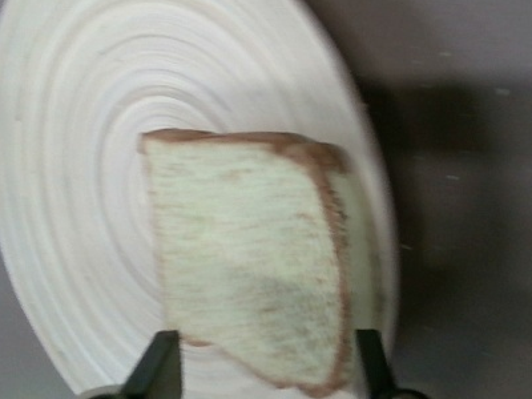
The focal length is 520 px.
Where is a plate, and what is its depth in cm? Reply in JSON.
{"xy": [97, 99], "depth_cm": 30.6}
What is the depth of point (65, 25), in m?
0.29
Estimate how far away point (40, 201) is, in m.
0.35
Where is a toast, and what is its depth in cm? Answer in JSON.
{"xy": [250, 260], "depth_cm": 22.7}
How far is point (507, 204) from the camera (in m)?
0.20
